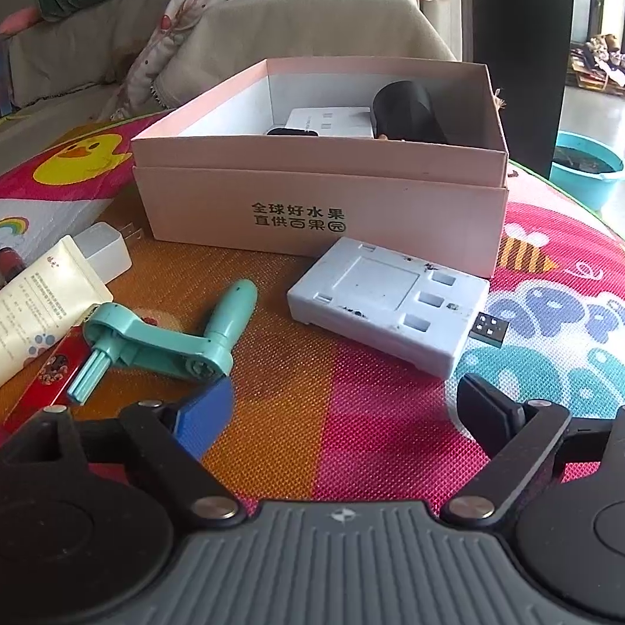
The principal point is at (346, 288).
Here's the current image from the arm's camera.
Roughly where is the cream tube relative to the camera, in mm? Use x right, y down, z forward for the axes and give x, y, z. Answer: (-145, 17, 165)
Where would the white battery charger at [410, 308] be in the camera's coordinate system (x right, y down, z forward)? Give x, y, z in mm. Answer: (28, 12, 176)
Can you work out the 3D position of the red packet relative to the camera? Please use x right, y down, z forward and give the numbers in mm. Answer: (-128, 49, 153)
